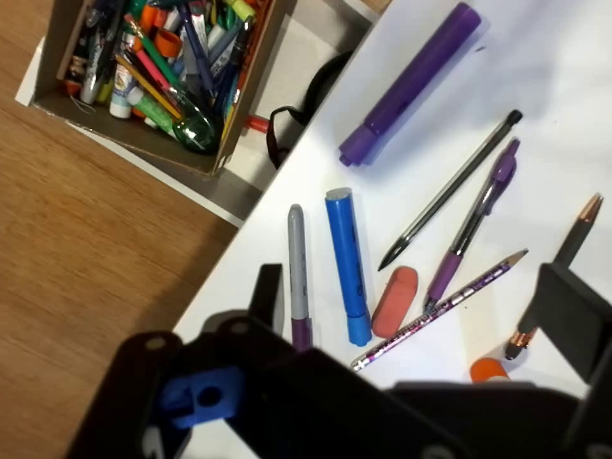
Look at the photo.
Operator: The surface at 87,284 and the grey marker at 298,261: which of them is farther from the lens?
Robot: the surface at 87,284
Operator: Measure the straight-line distance from the pink eraser at 395,302 to the surface at 150,380. A rough figure will do. Don't use digits.
Robot: twenty-nine centimetres
Operator: quick q: the blue marker at 346,255 under 60 centimetres from the cam? (yes/no)
Robot: yes
Operator: Depth of the pink eraser at 395,302 minus depth of the surface at 150,380? A rough figure will do. Don't use digits.
Robot: twenty-seven centimetres
